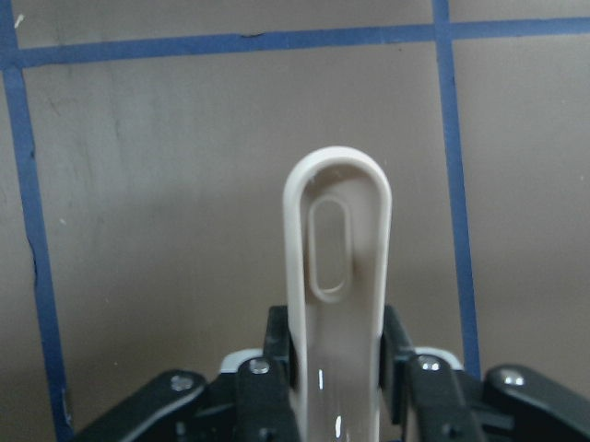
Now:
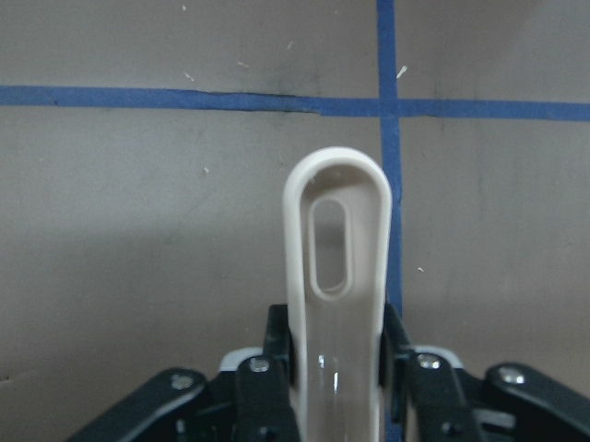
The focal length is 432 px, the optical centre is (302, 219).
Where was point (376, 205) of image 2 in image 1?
moved
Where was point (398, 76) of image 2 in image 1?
[16, 26]
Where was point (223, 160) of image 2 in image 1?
out of view
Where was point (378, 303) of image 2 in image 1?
moved
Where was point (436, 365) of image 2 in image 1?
on the gripper
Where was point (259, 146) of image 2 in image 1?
out of view
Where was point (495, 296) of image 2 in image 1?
[146, 238]
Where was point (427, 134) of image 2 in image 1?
[54, 83]
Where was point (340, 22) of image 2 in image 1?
out of view
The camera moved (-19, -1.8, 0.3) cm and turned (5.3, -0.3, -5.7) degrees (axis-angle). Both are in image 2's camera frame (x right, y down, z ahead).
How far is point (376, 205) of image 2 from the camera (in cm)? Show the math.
Same point in image 1: it moved, so can't triangulate
Depth ≈ 13.6 cm
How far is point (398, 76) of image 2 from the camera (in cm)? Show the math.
Same point in image 1: (16, 26)
Lens distortion: small
Without the rotation = (16, 26) rotated by (-5.3, 0.3, 5.7) degrees = (48, 47)
Shift in x = 48 - 398 = -350 px
Pixels from centre = 48 - 302 = -254 px
Depth = (focal length × move right - pixels from centre × move ahead) / shift = (432 × (-19) - (-254) × 0.3) / (-350) = (-8208 - (-76.2)) / (-350) = -8131.8 / (-350) = 23.2 cm
